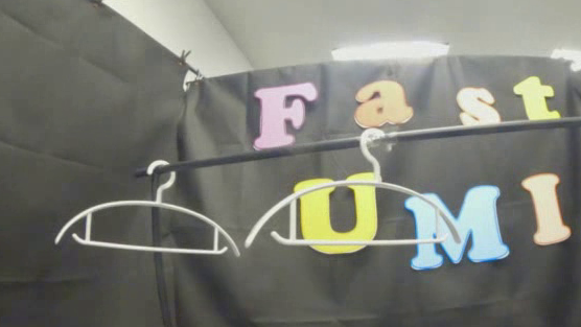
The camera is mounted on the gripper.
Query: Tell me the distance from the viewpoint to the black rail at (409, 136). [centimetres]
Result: approx. 52.3 centimetres
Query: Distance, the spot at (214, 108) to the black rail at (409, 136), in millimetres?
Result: approx. 1257 millimetres
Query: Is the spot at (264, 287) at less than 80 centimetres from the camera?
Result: no
